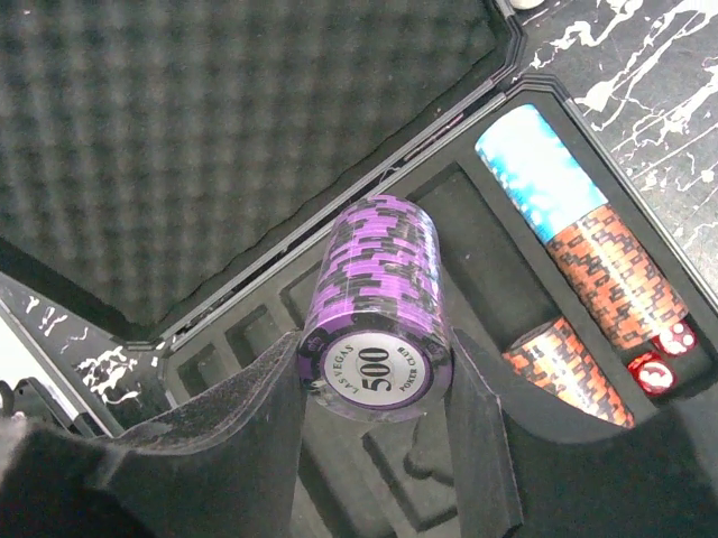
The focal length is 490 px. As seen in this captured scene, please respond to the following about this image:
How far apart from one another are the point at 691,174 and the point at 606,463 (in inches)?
11.91

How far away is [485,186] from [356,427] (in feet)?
0.543

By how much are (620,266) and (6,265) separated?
14.14 inches

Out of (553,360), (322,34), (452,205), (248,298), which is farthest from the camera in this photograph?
(248,298)

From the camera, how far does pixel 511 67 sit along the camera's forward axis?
10.44 inches

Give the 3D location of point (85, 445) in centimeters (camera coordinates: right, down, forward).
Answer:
(-2.3, 1.5, 4.2)

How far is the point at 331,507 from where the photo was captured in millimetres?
325

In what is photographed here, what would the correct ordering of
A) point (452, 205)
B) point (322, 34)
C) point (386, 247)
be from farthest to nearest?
point (452, 205), point (322, 34), point (386, 247)

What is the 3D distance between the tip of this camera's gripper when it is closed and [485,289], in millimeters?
161

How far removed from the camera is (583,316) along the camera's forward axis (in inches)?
9.95

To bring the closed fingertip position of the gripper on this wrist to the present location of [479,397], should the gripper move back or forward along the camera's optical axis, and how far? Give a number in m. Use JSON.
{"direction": "back", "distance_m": 0.058}

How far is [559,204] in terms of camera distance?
0.800 feet

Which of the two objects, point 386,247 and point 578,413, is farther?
point 386,247

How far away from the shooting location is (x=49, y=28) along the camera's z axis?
0.828 feet

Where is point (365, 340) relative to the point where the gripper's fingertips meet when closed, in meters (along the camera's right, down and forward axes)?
(-0.004, -0.003, -0.029)

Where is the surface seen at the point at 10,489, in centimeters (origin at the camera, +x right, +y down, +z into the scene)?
(-2.4, 1.5, 3.5)

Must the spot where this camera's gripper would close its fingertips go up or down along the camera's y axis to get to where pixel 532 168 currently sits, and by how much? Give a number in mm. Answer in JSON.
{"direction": "up", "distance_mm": 73}

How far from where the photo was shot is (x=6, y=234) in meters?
0.316

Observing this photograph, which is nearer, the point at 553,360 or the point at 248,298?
the point at 553,360

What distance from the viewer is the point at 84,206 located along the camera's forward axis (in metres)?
0.312

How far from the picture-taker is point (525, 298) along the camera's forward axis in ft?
0.934

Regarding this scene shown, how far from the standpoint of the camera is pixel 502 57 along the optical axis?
0.264 metres

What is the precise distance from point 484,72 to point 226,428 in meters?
0.258

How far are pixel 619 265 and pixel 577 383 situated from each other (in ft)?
0.208

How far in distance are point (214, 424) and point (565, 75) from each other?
0.314 meters

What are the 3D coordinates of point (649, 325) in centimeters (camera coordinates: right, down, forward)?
(14.1, 2.8, 22.8)

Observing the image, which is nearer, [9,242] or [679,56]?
[679,56]
